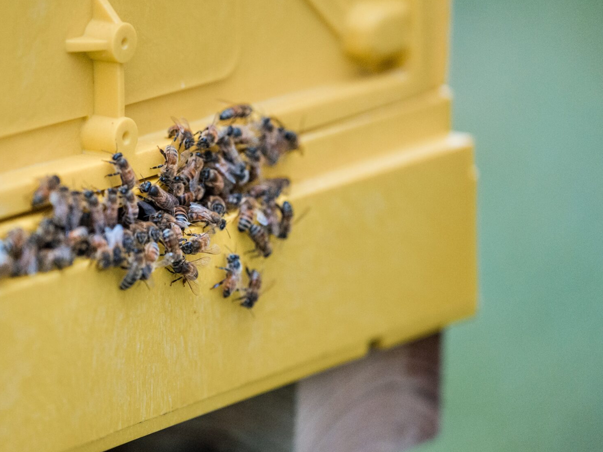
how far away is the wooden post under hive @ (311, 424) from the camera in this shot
I'd say 50.2 cm.
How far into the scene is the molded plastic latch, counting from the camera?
The camera is 41.8 cm from the molded plastic latch.
